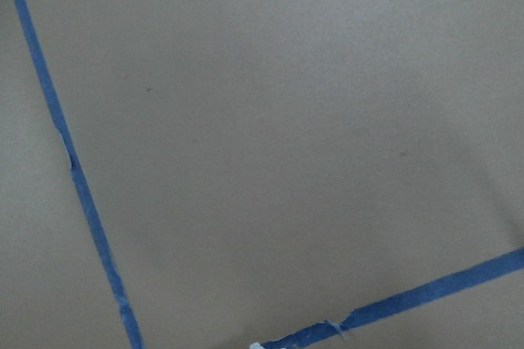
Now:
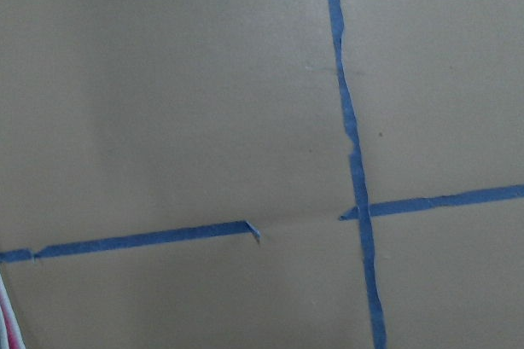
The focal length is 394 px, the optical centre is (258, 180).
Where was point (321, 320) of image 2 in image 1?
out of view
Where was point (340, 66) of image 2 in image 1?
out of view
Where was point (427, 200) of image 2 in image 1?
out of view
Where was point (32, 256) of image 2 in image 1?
[337, 329]
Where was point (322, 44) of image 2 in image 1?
out of view
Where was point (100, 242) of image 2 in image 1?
[432, 287]
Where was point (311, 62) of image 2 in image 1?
out of view
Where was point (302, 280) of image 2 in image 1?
out of view
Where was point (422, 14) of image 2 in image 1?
out of view
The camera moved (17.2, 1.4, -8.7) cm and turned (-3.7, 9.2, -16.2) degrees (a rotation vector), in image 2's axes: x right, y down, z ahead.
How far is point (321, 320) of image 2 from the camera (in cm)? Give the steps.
Same point in image 1: out of view, so can't triangulate
Depth ~ 30.5 cm
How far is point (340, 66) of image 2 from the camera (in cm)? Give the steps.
Same point in image 1: out of view, so can't triangulate
Depth ~ 31.3 cm
